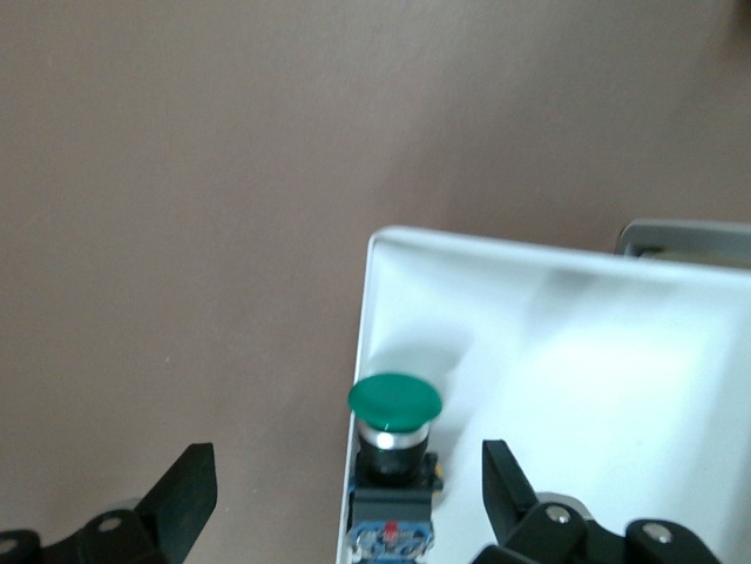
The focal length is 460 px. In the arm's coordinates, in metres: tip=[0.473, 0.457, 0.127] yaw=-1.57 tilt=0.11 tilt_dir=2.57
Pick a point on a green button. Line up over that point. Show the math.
Green button: at (397, 405)
Where the gripper would land: (356, 411)
Gap right in the image ≈ 0.017 m
Gap up in the image ≈ 0.001 m
Image right, in the arm's axes = (cos(yaw), sin(yaw)) = (cos(-1.57), sin(-1.57)) = (0.001, -1.000)
Image up, in the arm's axes = (-sin(yaw), cos(yaw)) = (1.000, 0.001)
Move = gap right · image right + gap up · image up = 0.017 · (0.001, -1.000) + 0.001 · (1.000, 0.001) = (0.001, -0.017) m
New position = tip + move = (0.473, 0.457) + (0.001, -0.017) = (0.474, 0.440) m
Length of the move = √(0.001² + (-0.017)²) = 0.017 m
Already lined up (within 0.02 m)? 0.017 < 0.02, so yes
